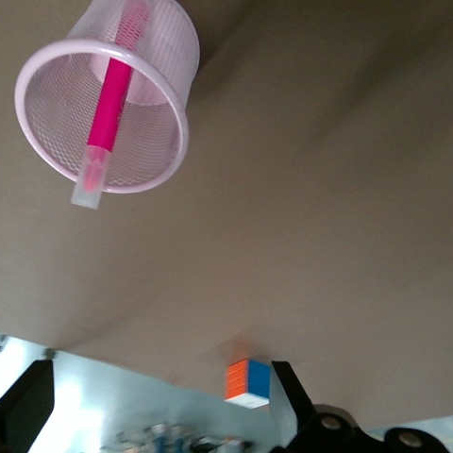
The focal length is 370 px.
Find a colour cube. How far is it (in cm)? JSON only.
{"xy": [249, 383], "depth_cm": 64.0}
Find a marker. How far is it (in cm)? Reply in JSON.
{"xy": [112, 103], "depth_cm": 17.7}
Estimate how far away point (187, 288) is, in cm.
48.7
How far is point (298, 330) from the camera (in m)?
0.556
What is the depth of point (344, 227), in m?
0.363
